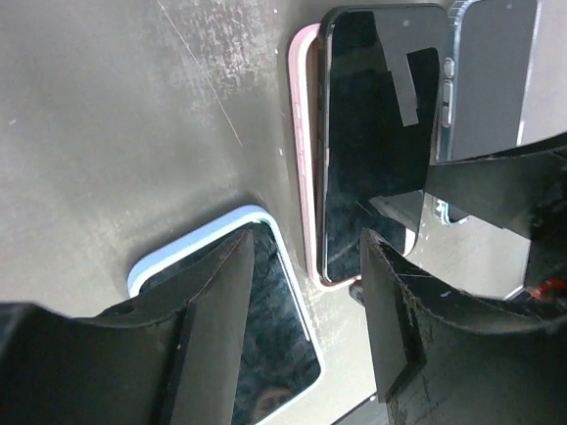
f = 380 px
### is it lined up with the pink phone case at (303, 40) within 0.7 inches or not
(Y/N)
N

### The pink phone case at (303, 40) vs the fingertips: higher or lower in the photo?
higher

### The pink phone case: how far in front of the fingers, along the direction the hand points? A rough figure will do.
3 inches

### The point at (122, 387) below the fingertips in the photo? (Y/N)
Y

